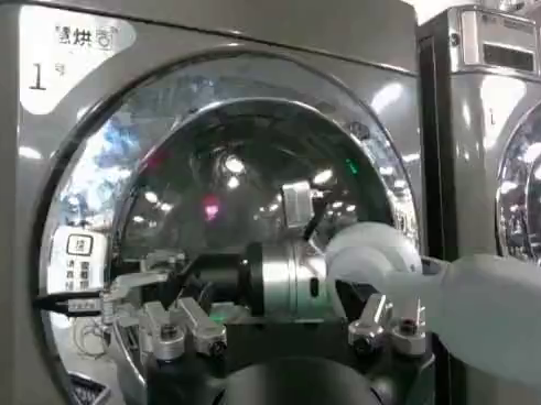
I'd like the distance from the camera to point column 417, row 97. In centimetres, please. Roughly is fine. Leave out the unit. 64
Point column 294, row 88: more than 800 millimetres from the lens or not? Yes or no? no
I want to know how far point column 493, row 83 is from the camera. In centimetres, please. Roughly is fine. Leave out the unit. 70
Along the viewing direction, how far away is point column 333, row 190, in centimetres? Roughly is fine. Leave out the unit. 58
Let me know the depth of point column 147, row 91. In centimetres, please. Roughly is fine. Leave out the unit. 45
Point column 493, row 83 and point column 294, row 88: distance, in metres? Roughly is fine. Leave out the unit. 0.43
